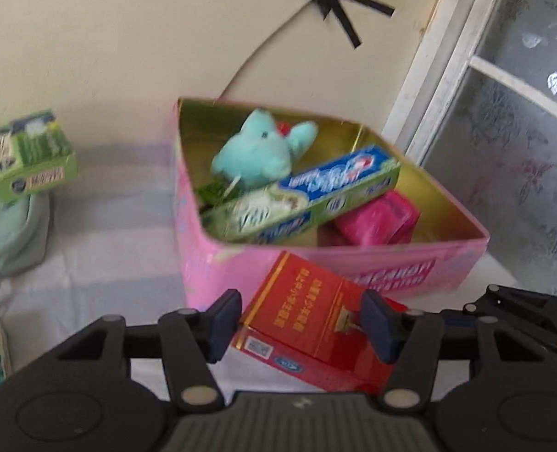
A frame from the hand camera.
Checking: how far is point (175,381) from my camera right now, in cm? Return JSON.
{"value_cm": 6.7}

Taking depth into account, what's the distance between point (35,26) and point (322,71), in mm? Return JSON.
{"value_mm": 427}

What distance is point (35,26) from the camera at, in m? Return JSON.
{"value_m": 0.265}

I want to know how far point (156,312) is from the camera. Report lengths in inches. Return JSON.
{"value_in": 9.2}

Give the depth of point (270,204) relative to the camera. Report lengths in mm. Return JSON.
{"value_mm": 285}

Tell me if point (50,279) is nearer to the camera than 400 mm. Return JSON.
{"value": true}

